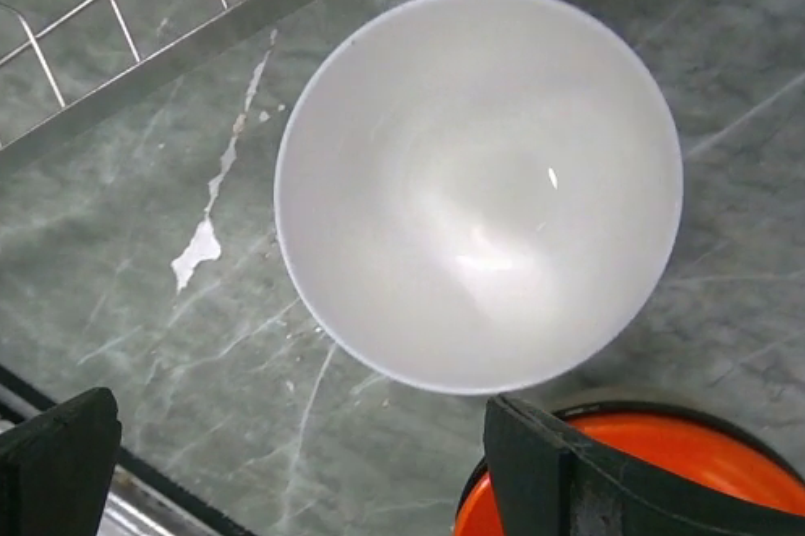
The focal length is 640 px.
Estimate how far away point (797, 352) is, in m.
0.23
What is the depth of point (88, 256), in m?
0.32
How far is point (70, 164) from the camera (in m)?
0.30
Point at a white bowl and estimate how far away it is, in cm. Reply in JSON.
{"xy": [480, 185], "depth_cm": 22.8}
